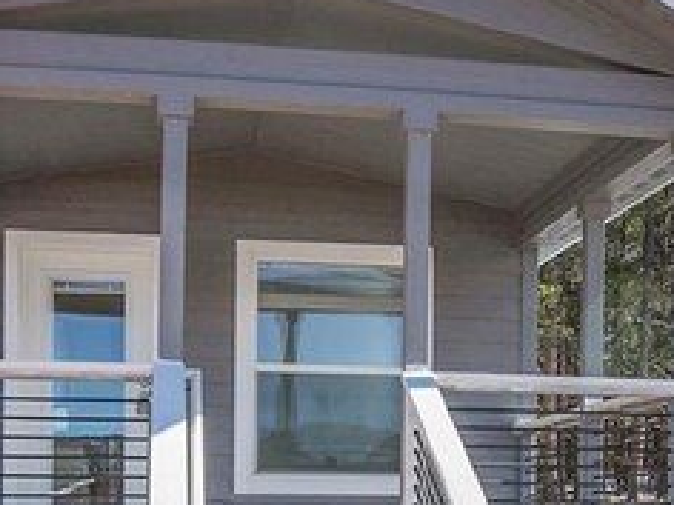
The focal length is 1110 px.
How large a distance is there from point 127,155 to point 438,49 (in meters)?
2.27

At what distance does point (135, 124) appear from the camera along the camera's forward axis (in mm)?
6838

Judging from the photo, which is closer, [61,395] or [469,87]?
[469,87]

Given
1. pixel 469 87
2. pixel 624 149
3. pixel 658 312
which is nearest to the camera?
pixel 469 87

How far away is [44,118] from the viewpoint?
6449mm

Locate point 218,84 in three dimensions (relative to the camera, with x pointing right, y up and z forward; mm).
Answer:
(-586, 830, 5449)

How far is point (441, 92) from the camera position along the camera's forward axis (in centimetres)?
580

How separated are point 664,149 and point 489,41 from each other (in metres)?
1.24

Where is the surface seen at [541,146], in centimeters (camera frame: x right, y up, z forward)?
(122, 65, 717)

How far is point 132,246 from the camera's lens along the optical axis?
761 cm

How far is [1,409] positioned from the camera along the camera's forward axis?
7334 millimetres

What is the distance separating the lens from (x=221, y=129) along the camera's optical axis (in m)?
7.31

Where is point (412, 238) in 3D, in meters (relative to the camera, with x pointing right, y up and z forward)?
(0.36, 0.07, 5.68)

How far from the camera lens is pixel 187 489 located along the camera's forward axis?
4.90 metres

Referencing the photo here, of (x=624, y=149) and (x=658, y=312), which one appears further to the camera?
(x=658, y=312)

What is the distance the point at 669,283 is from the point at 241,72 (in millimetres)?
23401

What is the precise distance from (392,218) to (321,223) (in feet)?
1.76

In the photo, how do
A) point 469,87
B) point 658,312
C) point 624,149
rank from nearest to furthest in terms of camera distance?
point 469,87
point 624,149
point 658,312

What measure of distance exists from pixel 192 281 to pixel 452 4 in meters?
2.72

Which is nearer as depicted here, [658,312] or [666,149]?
[666,149]

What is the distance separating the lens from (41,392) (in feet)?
24.5

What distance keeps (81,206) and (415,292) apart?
2.91 m

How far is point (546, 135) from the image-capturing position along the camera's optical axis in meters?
6.92
